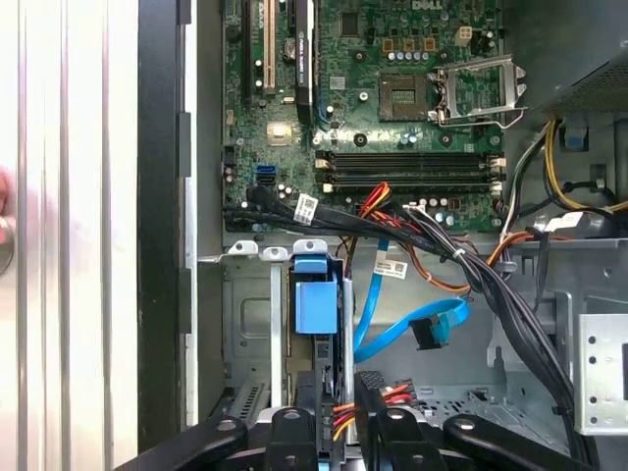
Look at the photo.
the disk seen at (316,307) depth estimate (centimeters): 19.9
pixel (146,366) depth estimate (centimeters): 18.1
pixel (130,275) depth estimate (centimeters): 35.9
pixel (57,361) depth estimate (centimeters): 35.8
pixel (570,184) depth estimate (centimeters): 34.6
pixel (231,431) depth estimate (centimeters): 10.3
